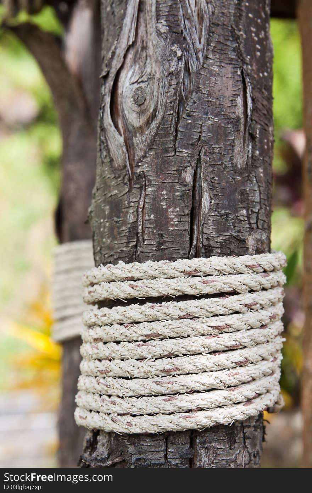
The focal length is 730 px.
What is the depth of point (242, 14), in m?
0.57
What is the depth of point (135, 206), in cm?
55.2
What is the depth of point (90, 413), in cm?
54.8
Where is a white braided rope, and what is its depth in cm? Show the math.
Location: (181, 345)
Opposite edges: (79, 386), (282, 299)
Size in pixels = sqrt((282 - 79)^2 + (386 - 299)^2) = 221 px
Real size ≈ 16.0 cm
Depth = focal length * real size / size in pixels = 730 * 16.0 / 221 = 52.9 cm
